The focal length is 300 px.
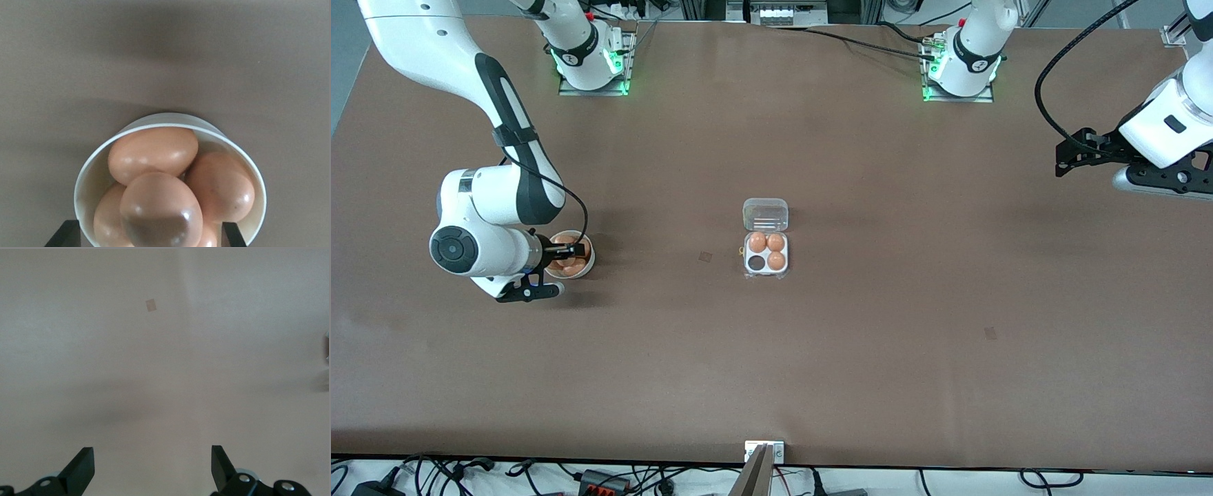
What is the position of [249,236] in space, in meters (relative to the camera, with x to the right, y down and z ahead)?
(0.056, 0.074, 0.196)

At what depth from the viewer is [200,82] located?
19.9cm

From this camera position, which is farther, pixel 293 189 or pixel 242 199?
pixel 293 189

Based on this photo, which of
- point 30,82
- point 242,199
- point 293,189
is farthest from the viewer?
point 293,189

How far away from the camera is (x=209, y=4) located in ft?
0.589

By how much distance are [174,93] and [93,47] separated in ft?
0.195

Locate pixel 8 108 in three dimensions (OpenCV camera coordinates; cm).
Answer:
(-10.8, -1.1, 20.9)

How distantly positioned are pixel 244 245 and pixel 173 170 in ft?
0.217

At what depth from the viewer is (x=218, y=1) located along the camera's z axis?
0.587ft

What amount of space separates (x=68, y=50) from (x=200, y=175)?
0.374 feet

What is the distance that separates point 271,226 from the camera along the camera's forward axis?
0.246 m

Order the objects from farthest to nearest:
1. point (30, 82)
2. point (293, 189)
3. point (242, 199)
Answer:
1. point (293, 189)
2. point (30, 82)
3. point (242, 199)

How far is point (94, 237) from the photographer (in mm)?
198

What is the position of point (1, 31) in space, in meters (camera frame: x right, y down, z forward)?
(-0.102, -0.057, 0.189)

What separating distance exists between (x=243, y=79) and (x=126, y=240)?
0.127 metres

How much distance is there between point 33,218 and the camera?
248 mm

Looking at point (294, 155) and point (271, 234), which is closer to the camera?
point (294, 155)

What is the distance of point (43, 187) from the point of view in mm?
236

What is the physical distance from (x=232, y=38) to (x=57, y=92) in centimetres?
11.9

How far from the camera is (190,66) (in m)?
0.195

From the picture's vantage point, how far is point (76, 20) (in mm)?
185

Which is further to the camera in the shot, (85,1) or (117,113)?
(117,113)

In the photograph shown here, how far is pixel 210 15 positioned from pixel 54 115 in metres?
0.124
